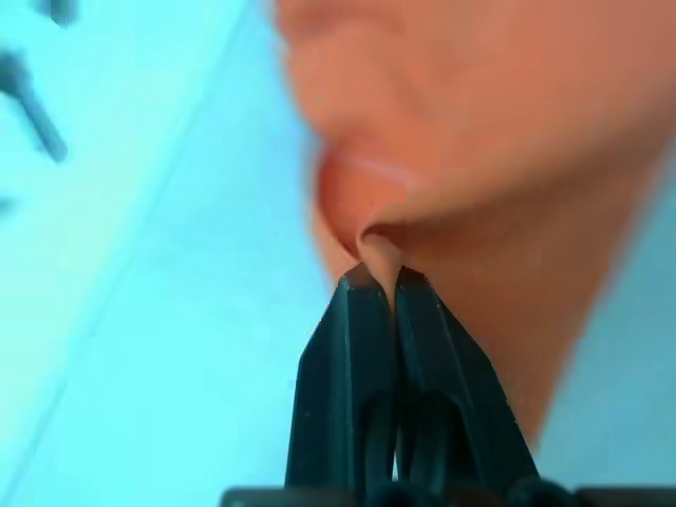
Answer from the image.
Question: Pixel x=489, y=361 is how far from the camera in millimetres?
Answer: 66 millimetres.

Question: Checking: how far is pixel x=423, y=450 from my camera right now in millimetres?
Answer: 63 millimetres.

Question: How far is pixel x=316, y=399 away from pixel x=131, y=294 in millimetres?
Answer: 260 millimetres.

